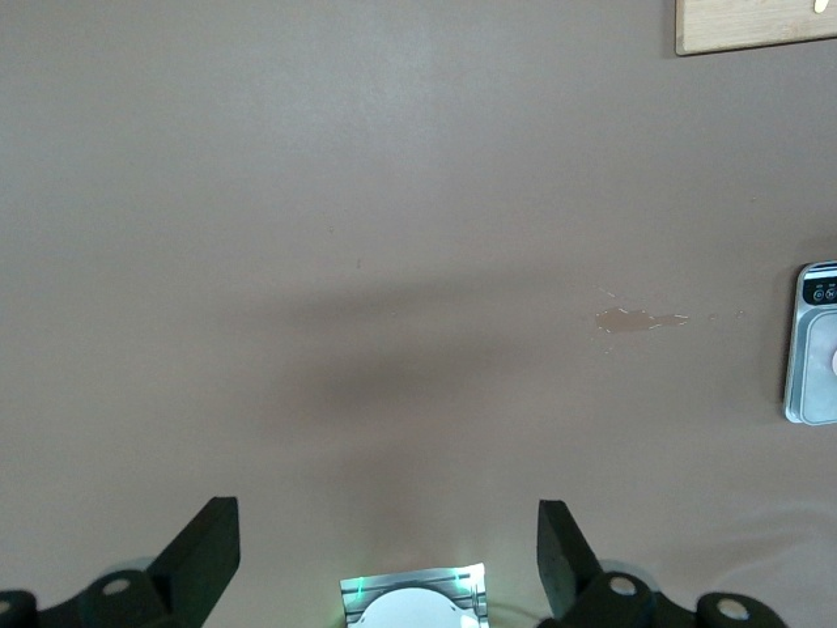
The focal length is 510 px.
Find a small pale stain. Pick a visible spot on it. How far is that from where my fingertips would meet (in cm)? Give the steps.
Where the fingertips would meet: at (390, 511), depth ≈ 16.4 cm
Small pale stain: at (615, 319), depth ≈ 59.3 cm
Ahead = object depth − fingertip depth = 59.3 − 16.4 = 42.9 cm
Right of the fingertips ≈ 23.6 cm
Down from the fingertips ≈ -6.2 cm
Straight-line distance = √(ahead² + right² + down²) = √(42.9² + 23.6² + (-6.2)²) = 49.4 cm
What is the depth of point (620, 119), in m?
0.529
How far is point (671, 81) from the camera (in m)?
0.521
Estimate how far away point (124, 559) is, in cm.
65.7
